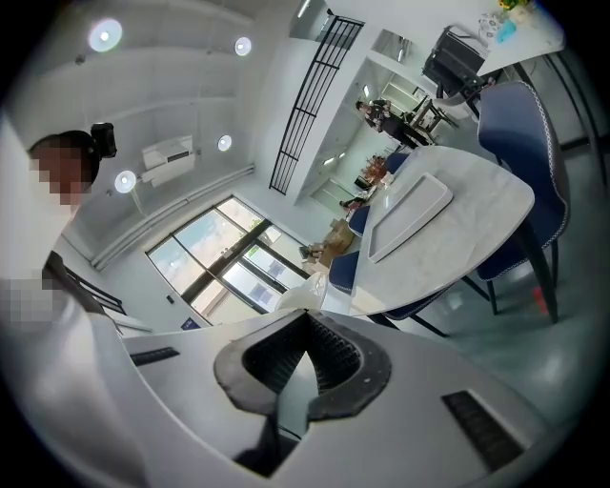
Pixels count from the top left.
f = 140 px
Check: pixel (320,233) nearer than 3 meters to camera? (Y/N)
N
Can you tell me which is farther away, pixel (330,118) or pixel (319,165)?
pixel (319,165)
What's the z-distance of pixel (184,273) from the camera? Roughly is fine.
about 2.9 meters
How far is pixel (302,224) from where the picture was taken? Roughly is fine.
about 4.9 meters
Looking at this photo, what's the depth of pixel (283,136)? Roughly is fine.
about 3.9 meters
